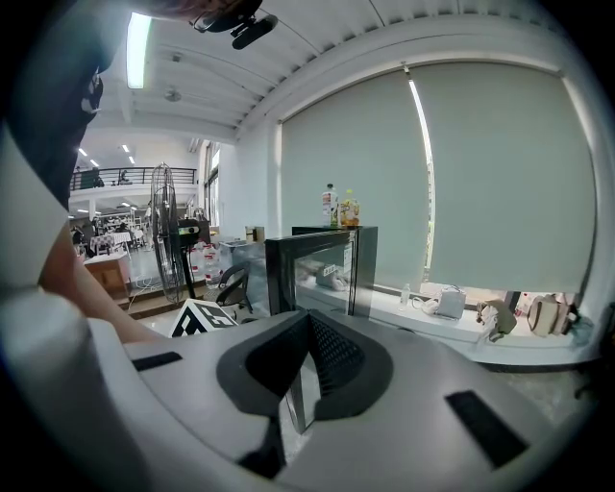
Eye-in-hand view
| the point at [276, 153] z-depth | 1.9 m |
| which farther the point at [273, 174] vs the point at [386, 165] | the point at [273, 174] |
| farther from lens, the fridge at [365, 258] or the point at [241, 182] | the point at [241, 182] |
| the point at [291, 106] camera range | 1.5 m |
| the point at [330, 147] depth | 1.4 m |
